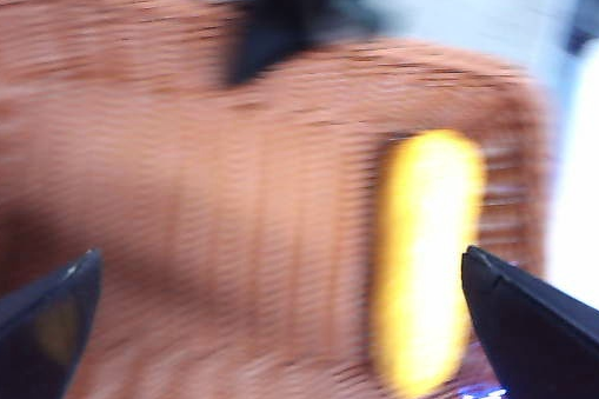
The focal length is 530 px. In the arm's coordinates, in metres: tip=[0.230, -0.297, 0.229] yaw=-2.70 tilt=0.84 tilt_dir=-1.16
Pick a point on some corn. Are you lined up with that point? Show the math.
Corn: pixel (427, 265)
Going straight down, the gripper lands at: (271, 358)
Offset right in the picture ≈ 0.084 m
Offset up in the picture ≈ 0.045 m
Picture right, in the arm's axes = (cos(yaw), sin(yaw)) = (cos(-2.70), sin(-2.70)) = (-0.904, -0.427)
Picture up, in the arm's axes = (-sin(yaw), cos(yaw)) = (0.427, -0.904)
Move = offset right * picture right + offset up * picture up = 0.084 * (-0.904, -0.427) + 0.045 * (0.427, -0.904) = (-0.057, -0.077) m
Goal = tip + move = (0.230, -0.297) + (-0.057, -0.077) = (0.173, -0.374) m
Distance to move = sqrt((-0.057)^2 + (-0.077)^2) = 0.096 m
Lined up (within 0.02 m)? 0.096 >= 0.02, so no
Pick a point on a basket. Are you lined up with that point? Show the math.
Basket: pixel (170, 206)
Going straight down, the gripper lands at: (271, 358)
Offset right in the picture ≈ -0.057 m
Offset up in the picture ≈ 0.076 m
Picture right, in the arm's axes = (cos(yaw), sin(yaw)) = (cos(-2.70), sin(-2.70)) = (-0.904, -0.427)
Picture up, in the arm's axes = (-sin(yaw), cos(yaw)) = (0.427, -0.904)
Move = offset right * picture right + offset up * picture up = -0.057 * (-0.904, -0.427) + 0.076 * (0.427, -0.904) = (0.084, -0.044) m
Goal = tip + move = (0.230, -0.297) + (0.084, -0.044) = (0.314, -0.341) m
Distance to move = sqrt(0.084^2 + (-0.044)^2) = 0.095 m
Lined up (within 0.02 m)? 0.095 >= 0.02, so no
